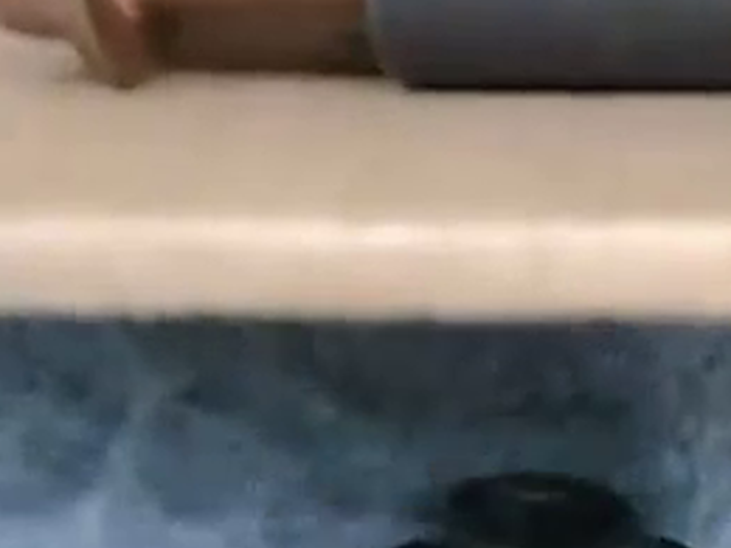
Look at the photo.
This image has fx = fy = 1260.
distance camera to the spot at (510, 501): 4.3 inches
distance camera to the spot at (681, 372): 4.3 inches
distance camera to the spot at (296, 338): 4.6 inches
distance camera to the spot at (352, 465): 4.7 inches
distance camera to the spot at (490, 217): 2.3 inches
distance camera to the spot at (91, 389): 4.8 inches
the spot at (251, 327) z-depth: 4.6 inches
